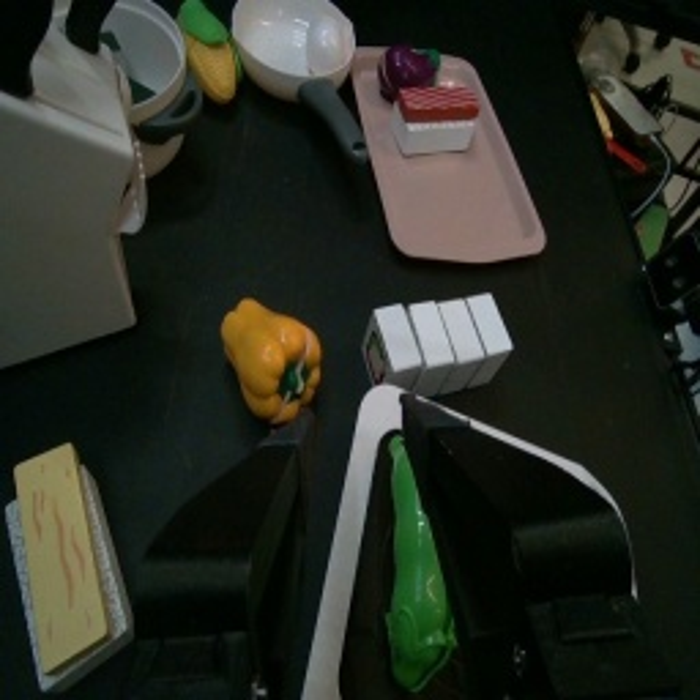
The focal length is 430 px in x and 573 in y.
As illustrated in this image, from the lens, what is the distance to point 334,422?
0.33m

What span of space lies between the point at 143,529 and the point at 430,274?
284 millimetres

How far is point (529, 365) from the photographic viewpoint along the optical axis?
1.263 feet

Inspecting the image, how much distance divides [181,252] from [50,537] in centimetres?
19.2

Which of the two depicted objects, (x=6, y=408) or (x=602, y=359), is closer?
(x=6, y=408)

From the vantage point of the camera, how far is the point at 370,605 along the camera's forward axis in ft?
0.87

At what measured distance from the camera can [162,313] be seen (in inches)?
13.29

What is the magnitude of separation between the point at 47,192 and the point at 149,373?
122mm

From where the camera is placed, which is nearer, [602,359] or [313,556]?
[313,556]

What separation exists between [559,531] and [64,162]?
0.25 meters

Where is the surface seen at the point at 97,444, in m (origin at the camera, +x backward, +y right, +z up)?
(-0.291, -0.174, -0.047)

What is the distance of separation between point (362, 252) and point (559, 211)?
0.24 meters

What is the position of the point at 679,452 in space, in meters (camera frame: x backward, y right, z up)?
(-0.378, 0.292, -0.067)

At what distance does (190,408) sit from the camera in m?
0.31

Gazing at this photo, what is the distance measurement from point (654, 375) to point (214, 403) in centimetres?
40.3

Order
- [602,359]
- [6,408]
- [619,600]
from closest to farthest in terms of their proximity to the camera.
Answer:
[619,600] → [6,408] → [602,359]

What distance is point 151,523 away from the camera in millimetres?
279

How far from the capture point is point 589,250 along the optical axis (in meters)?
0.46

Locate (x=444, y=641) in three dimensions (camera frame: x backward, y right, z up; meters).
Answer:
(-0.224, 0.049, -0.114)

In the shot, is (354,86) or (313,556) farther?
(354,86)

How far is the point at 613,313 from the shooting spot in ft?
1.41

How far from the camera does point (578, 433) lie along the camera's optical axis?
1.207 feet

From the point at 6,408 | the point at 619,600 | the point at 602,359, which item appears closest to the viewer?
the point at 619,600
